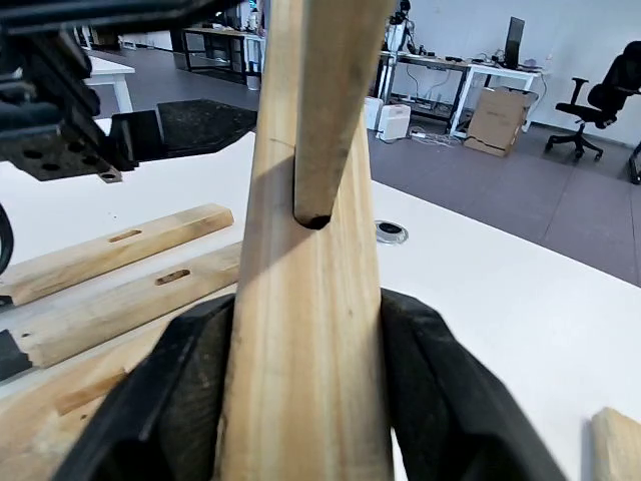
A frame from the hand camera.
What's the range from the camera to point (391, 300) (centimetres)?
approximately 8.4 centimetres
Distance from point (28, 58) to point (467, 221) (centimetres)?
approximately 43.8 centimetres
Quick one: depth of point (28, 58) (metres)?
approximately 0.102 metres
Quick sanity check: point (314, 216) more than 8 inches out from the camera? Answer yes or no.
no
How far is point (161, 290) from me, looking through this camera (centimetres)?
approximately 24.4 centimetres
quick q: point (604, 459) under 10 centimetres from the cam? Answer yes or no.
no
